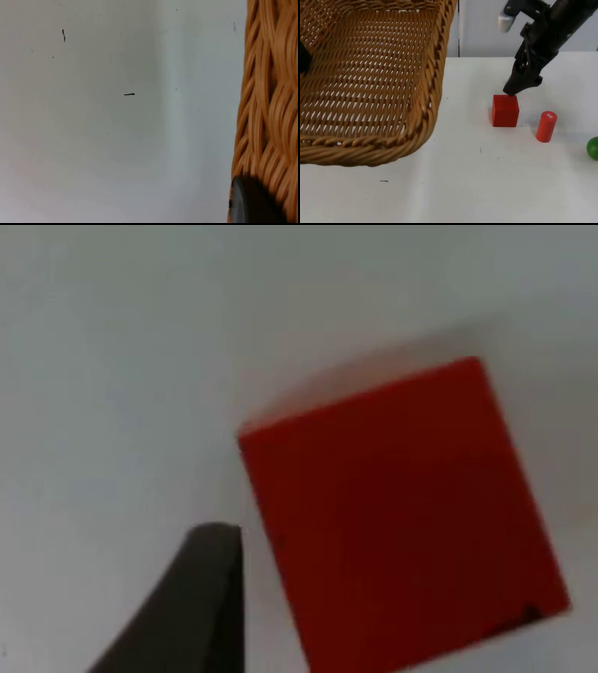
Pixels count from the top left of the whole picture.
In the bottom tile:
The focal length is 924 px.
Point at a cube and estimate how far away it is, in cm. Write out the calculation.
Position in the image: (402, 513)
Edges: (277, 564), (528, 482)
Size in pixels = sqrt((528 - 277)^2 + (564 - 482)^2) = 264 px
True size ≈ 5.0 cm
Distance = focal length * true size / size in pixels = 924 * 5.0 / 264 = 17.5 cm
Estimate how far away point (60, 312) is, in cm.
22.2
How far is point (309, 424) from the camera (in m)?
0.174
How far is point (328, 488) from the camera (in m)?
0.172
